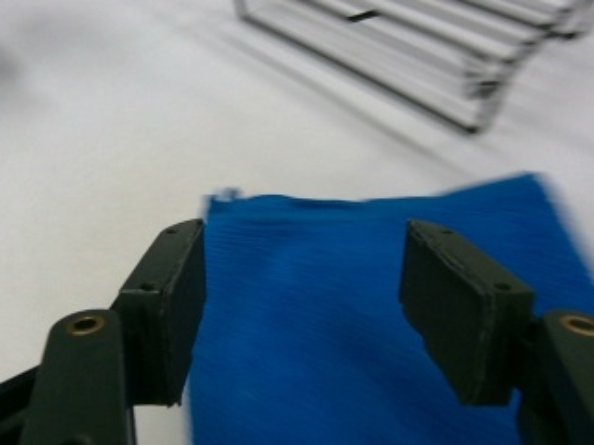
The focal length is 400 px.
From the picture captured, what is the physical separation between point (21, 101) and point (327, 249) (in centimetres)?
25.2

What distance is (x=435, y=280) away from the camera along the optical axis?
3.41 inches

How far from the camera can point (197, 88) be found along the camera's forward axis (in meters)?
0.26

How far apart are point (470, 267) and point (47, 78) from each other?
321 mm

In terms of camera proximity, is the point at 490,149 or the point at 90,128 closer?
the point at 490,149

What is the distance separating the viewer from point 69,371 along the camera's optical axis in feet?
0.17

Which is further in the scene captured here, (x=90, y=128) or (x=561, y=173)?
(x=90, y=128)

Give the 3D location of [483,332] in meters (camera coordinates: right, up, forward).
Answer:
(0.032, -0.019, 0.072)

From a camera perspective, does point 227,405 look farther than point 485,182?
No

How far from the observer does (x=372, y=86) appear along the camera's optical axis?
0.825 ft

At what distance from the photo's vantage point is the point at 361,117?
23.7cm

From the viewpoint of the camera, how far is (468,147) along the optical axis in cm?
21.9

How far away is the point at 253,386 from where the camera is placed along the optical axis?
0.15 meters

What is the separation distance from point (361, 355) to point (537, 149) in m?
0.15

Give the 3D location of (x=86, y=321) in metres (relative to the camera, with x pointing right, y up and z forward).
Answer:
(-0.035, -0.016, 0.064)

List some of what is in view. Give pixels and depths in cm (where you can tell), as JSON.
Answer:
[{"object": "blue cloth", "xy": [322, 316], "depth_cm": 15.6}, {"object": "wire rack", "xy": [435, 56]}]

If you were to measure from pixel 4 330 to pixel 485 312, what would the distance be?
200mm

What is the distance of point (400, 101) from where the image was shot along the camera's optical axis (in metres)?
0.24
